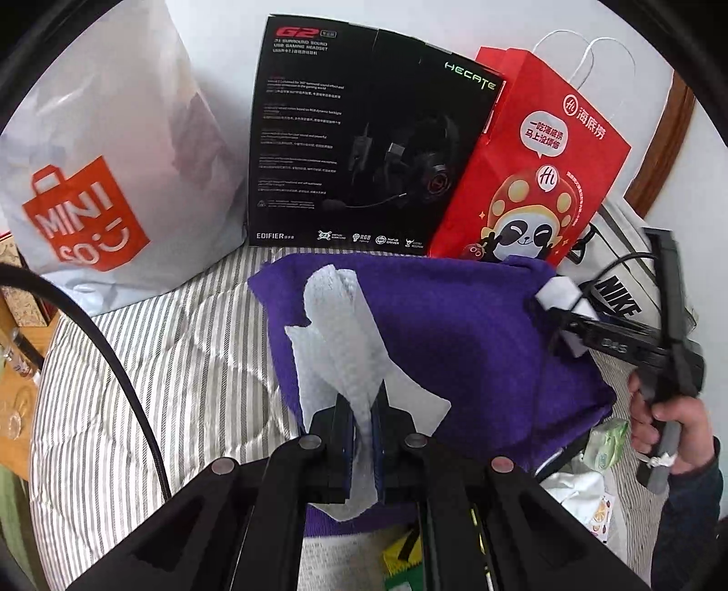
The paper towel at [341, 337] appears at a camera distance of 111 millimeters.
The distance from the camera to point [310, 464] comes out to 69 millimeters.
Measured from the camera, the farther of point [449, 433] and point [411, 169] is point [411, 169].
